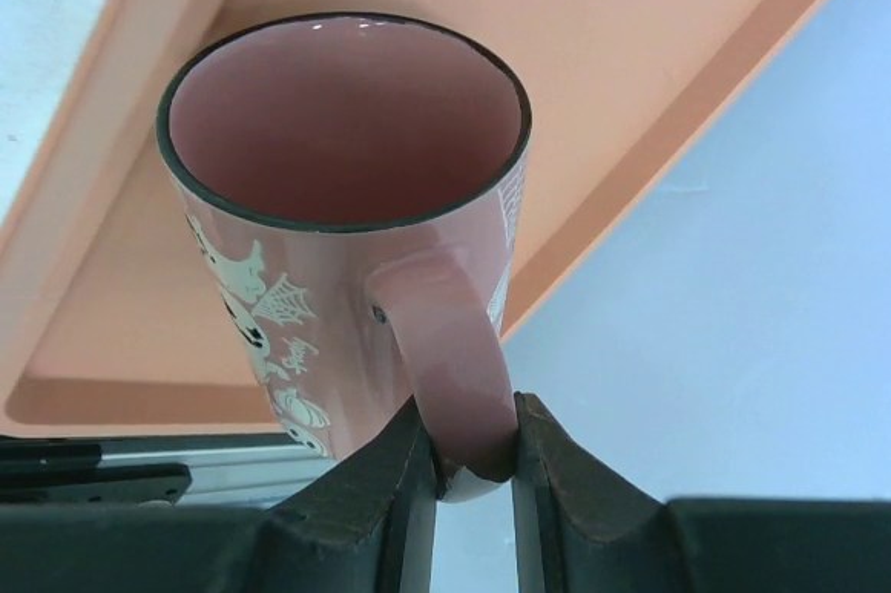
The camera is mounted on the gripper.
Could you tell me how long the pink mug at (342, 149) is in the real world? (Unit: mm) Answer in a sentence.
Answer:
Along its longest axis, the pink mug at (342, 149) measures 120 millimetres.
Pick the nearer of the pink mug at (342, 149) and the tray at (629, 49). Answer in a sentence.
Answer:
Of the pink mug at (342, 149) and the tray at (629, 49), the lower depth value goes to the pink mug.
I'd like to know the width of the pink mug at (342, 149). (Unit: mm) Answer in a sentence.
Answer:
To fit around the pink mug at (342, 149), the fingers should spread 75 millimetres.
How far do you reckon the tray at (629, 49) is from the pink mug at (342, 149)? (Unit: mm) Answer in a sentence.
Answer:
The direct distance between the tray at (629, 49) and the pink mug at (342, 149) works out to 135 millimetres.
